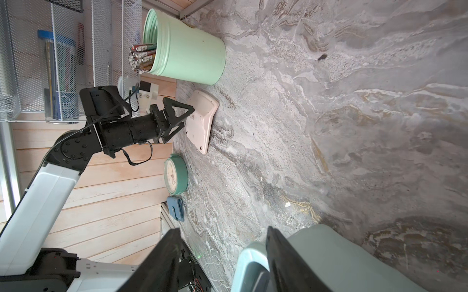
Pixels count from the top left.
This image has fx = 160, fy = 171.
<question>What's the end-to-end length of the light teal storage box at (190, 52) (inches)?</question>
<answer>7.1 in.</answer>
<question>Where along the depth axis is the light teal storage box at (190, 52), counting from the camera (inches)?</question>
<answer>13.0 in.</answer>
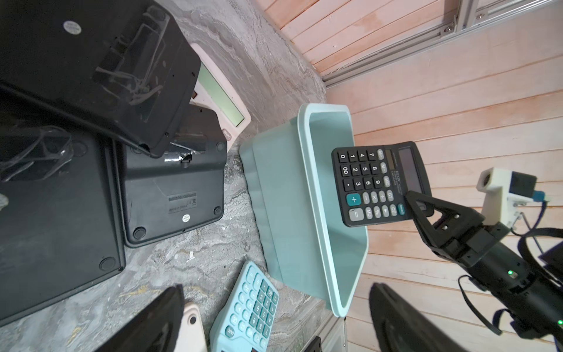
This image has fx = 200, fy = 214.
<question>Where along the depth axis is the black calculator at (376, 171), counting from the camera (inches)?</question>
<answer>12.2 in.</answer>
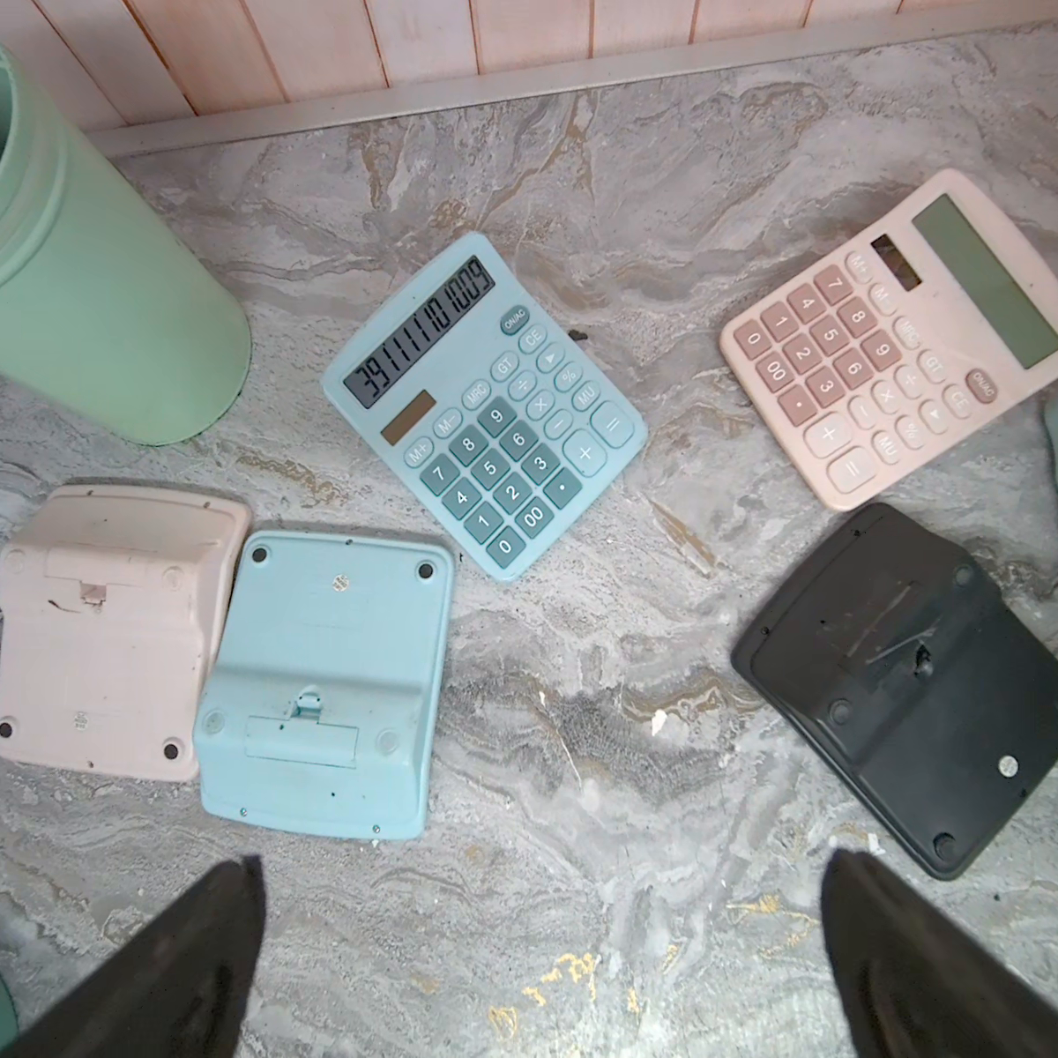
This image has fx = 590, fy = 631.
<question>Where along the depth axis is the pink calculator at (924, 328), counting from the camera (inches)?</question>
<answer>12.3 in.</answer>
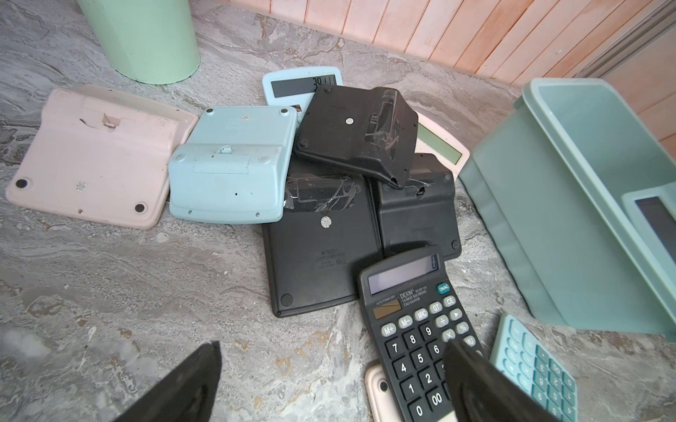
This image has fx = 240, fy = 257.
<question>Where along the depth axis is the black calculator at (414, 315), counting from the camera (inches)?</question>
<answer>9.8 in.</answer>
